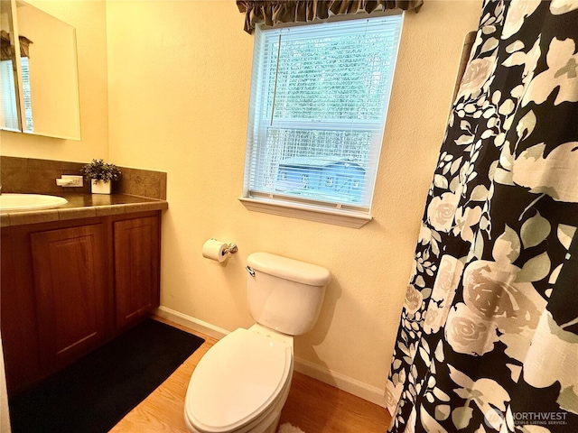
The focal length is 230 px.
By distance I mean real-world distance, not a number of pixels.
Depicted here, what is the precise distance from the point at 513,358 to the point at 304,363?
3.76 feet

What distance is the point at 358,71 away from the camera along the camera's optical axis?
1123 millimetres

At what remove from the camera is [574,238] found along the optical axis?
13.8 inches

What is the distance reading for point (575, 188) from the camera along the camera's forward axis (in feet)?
1.31

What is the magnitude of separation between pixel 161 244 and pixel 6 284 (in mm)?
743

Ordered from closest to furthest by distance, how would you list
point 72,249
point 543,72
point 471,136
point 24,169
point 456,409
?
point 543,72 → point 456,409 → point 471,136 → point 72,249 → point 24,169

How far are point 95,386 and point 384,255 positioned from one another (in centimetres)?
162

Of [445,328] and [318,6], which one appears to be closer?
[445,328]

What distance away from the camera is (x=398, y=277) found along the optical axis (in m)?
1.11

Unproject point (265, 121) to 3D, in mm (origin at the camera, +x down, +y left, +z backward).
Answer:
(-552, 139, -1312)

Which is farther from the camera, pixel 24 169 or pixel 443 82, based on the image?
pixel 24 169

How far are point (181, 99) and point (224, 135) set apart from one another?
387 mm

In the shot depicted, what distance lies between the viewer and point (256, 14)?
3.68 ft

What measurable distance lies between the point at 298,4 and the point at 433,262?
51.0 inches

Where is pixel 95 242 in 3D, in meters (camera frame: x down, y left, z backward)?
(0.14, 1.03, -1.21)

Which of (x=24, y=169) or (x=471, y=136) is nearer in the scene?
(x=471, y=136)

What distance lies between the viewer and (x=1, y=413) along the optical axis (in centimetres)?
64

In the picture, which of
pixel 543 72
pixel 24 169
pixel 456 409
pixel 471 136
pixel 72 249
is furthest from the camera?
pixel 24 169

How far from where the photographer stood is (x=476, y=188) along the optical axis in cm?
61

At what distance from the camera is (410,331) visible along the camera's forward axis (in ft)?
3.22

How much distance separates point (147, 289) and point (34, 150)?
1.08 m

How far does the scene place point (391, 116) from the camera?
1026 millimetres

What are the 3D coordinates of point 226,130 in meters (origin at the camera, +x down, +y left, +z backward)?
(-0.50, 0.36, -1.31)
